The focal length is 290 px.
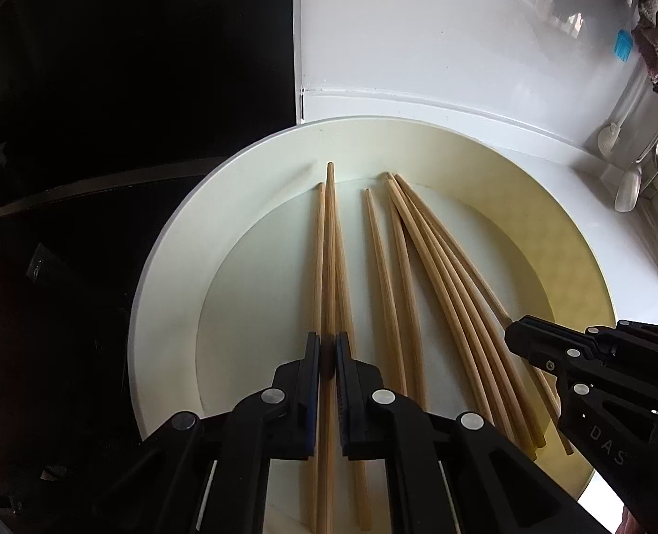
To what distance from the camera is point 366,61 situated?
0.806 feet

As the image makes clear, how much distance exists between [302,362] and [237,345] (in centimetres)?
7.5

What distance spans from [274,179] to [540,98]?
1.180ft

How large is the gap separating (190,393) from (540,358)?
0.18 meters

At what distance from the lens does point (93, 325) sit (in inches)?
6.96

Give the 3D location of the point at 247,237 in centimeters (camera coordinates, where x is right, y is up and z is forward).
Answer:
(-5.7, 2.0, 19.6)

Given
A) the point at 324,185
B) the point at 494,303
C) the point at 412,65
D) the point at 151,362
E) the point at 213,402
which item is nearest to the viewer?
the point at 151,362

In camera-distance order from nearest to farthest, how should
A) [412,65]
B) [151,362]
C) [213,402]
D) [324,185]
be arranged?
1. [151,362]
2. [213,402]
3. [324,185]
4. [412,65]

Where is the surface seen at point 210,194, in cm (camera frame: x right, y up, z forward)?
(-6.9, 4.2, 15.3)

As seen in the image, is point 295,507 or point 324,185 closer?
point 295,507

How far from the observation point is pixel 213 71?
0.576 ft

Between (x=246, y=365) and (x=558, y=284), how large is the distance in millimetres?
233

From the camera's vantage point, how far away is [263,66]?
0.18 m

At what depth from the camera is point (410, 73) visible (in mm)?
256

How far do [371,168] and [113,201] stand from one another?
27.1cm

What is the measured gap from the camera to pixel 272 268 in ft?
0.61

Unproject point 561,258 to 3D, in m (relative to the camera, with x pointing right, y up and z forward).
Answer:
(0.179, 0.007, 0.168)

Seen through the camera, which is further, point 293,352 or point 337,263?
point 337,263

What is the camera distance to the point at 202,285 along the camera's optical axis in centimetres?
16.9

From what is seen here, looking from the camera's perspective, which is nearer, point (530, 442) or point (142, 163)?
point (530, 442)

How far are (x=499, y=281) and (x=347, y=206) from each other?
0.424ft

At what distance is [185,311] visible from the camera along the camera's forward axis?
15.1 cm

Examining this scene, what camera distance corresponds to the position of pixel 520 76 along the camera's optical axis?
23.2 cm
